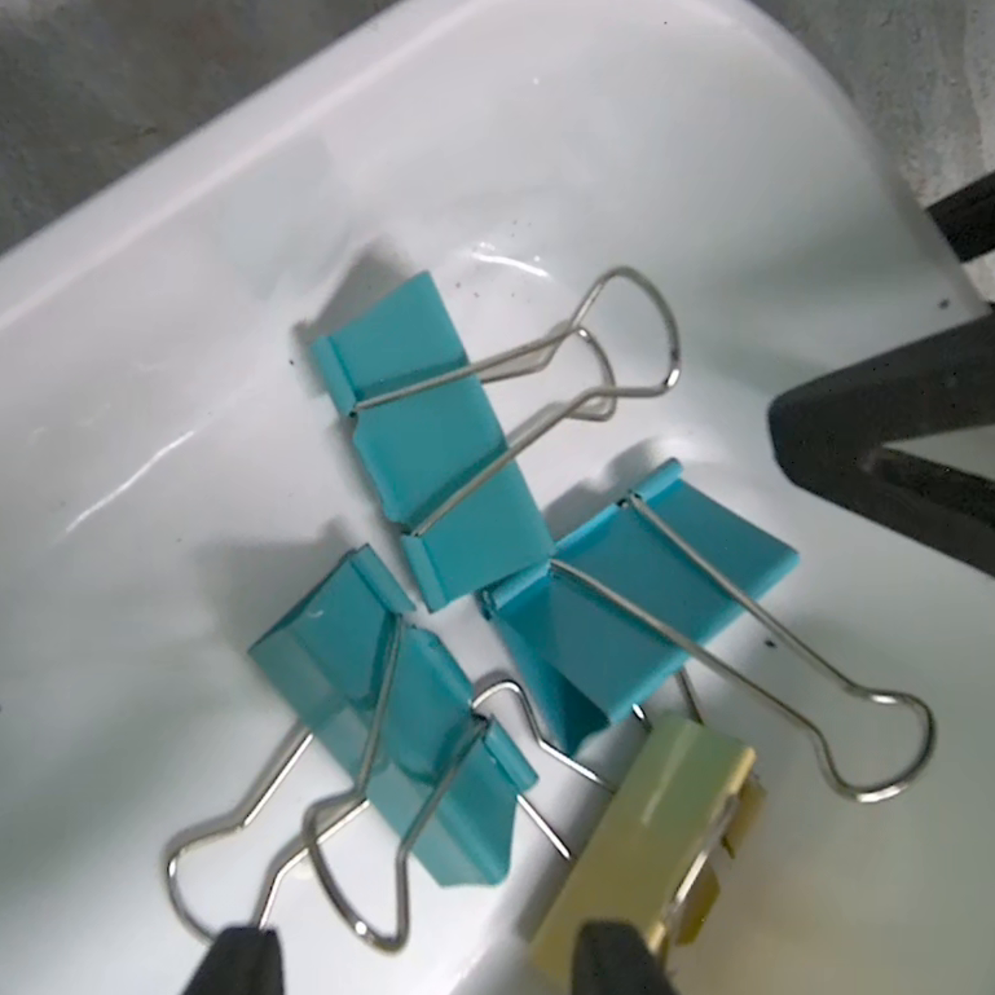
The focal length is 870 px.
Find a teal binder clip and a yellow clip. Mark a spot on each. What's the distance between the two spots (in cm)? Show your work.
Teal binder clip: at (395, 366), depth ≈ 15.0 cm
Yellow clip: at (688, 797), depth ≈ 16.0 cm
Offset in the image plane ≈ 9.1 cm
Depth offset = 16.0 − 15.0 = 1.0 cm
Total distance = √(offset in the image plane² + depth offset²) = √(9.1² + 1.0²) = 9.2 cm
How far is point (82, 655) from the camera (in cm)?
13.9
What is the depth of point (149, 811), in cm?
14.0
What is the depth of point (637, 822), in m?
0.160
